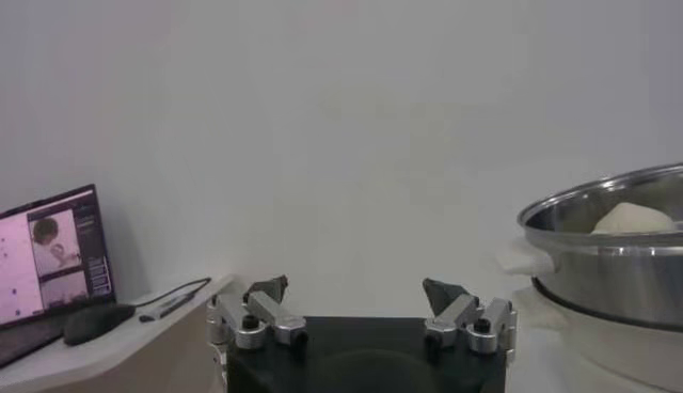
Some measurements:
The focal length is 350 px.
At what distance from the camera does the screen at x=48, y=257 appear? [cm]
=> It's roughly 73.4 centimetres from the lens.
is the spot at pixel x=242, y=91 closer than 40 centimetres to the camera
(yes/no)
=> no
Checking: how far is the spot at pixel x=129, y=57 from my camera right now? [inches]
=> Approximately 29.4 inches.
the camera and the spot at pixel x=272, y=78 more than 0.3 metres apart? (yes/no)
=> yes
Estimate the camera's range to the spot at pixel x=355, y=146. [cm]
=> Its depth is about 68.4 centimetres.
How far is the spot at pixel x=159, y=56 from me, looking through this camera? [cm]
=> The camera is 73.5 centimetres from the spot at pixel x=159, y=56.
